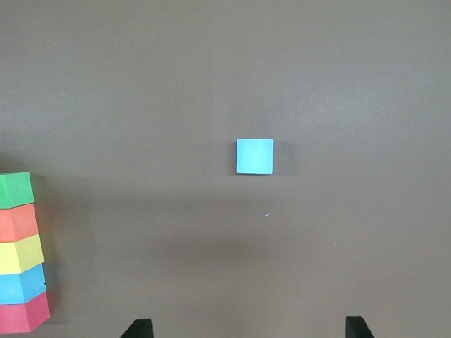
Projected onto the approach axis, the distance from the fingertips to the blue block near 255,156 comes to 41 centimetres.
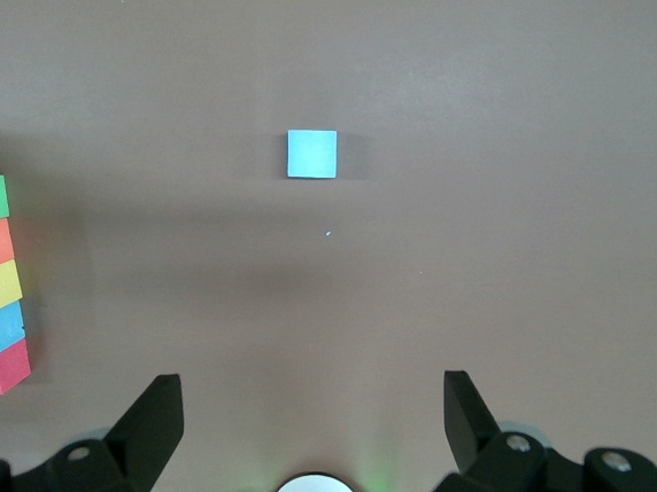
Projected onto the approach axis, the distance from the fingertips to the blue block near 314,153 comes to 41 centimetres.
